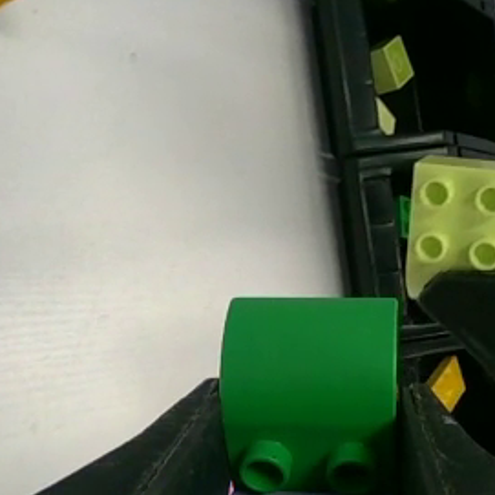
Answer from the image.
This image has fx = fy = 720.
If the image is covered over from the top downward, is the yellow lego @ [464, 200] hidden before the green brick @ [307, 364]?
yes
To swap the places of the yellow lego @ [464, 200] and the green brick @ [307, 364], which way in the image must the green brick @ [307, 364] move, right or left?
right
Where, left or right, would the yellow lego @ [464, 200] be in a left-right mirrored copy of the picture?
left
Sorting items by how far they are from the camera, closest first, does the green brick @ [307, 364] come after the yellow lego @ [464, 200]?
no
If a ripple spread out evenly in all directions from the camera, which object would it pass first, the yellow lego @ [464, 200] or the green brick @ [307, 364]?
the green brick
